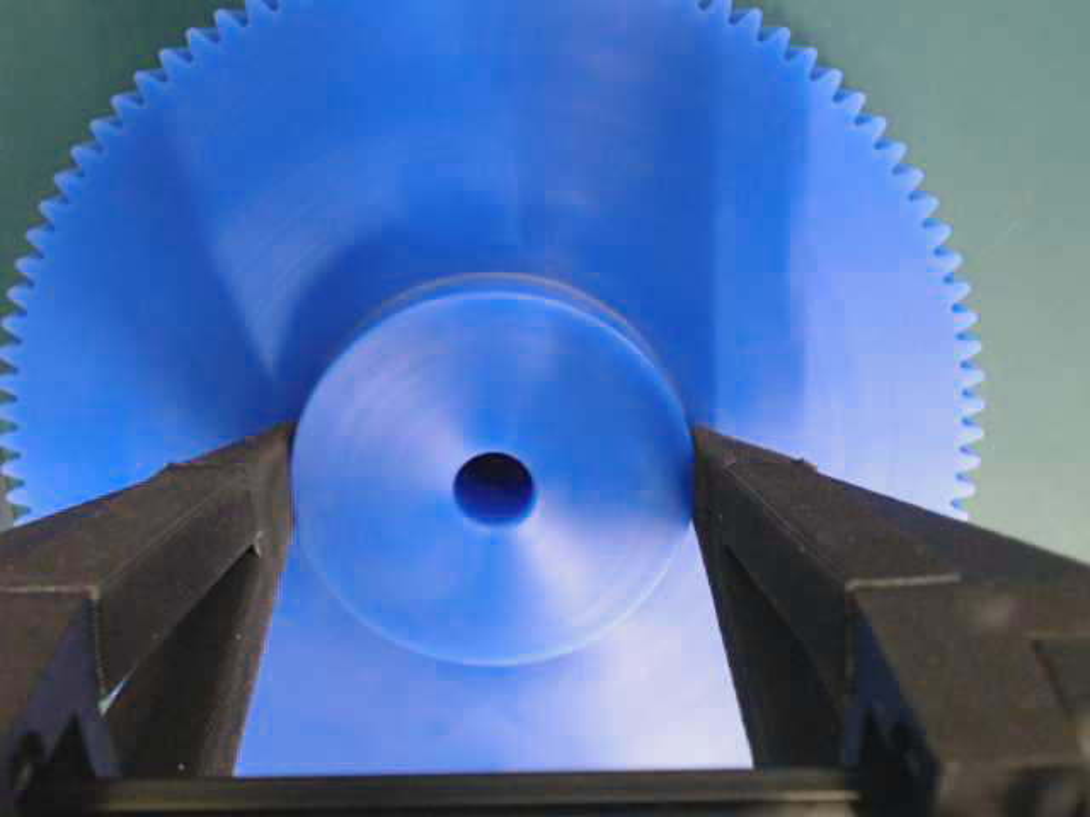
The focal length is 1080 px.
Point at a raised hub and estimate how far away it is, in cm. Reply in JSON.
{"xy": [494, 485], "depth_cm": 17.5}
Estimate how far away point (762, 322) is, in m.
0.174
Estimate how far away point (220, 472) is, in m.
0.139
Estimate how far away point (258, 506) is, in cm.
14.5
